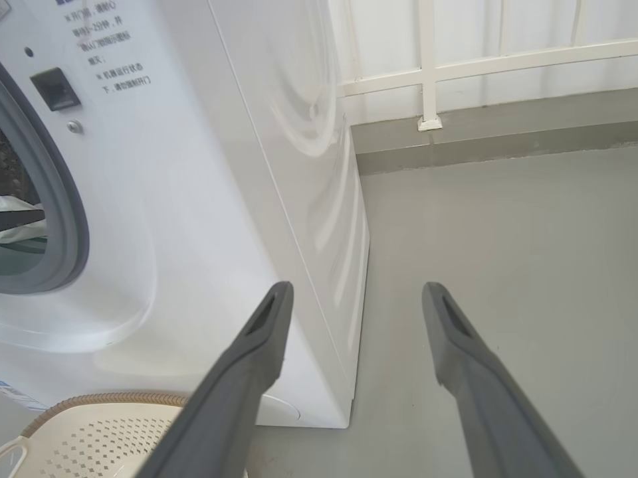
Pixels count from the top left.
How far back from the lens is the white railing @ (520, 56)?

Somewhere near 92.2 cm.

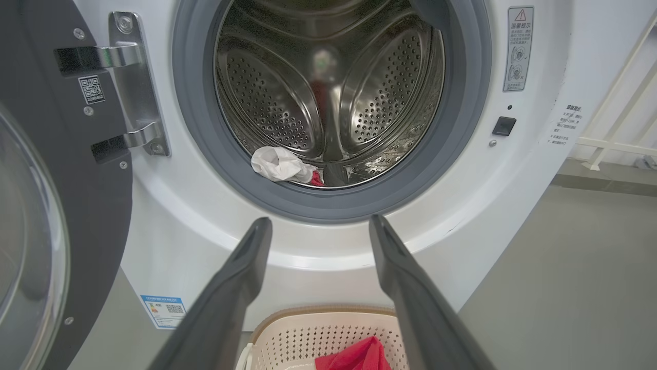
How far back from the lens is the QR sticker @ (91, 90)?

Somewhere near 19.4 cm.

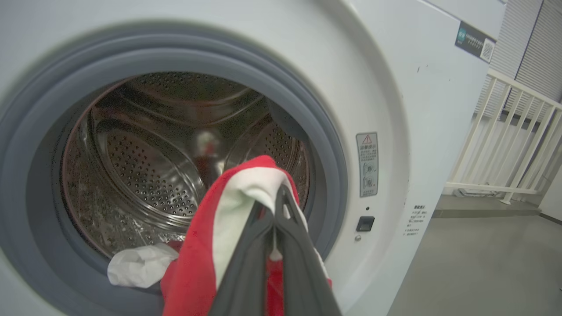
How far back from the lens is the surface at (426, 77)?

Somewhere near 19.5 cm.

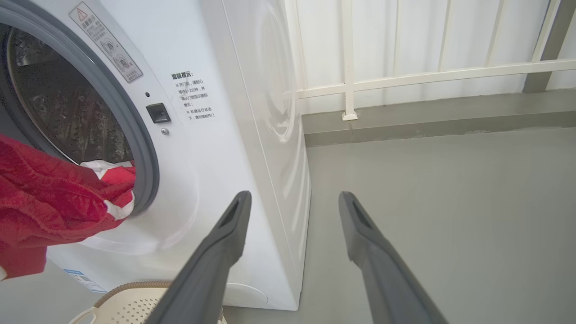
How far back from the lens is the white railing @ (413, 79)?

Somewhere near 101.0 cm.

